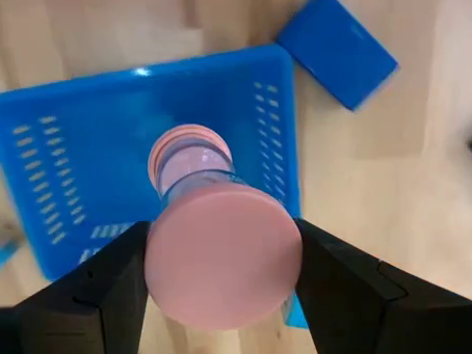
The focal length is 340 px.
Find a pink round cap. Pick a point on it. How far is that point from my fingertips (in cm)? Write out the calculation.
Where the fingertips would meet: pixel (226, 238), depth ~ 10.9 cm
Pink round cap: pixel (224, 240), depth ~ 8.9 cm
Forward = object depth - fingertip depth = 8.9 - 10.9 = -2.0 cm
Right of the fingertips ~ -0.3 cm
Down from the fingertips ~ -0.3 cm
Straight-line distance = sqrt(forward**2 + right**2 + down**2) = sqrt((-2.0)**2 + (-0.3)**2 + (-0.3)**2) = 2.0 cm
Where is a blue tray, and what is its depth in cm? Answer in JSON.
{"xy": [76, 128], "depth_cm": 22.3}
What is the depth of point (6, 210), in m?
0.256
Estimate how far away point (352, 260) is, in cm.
7.4
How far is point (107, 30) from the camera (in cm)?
20.5
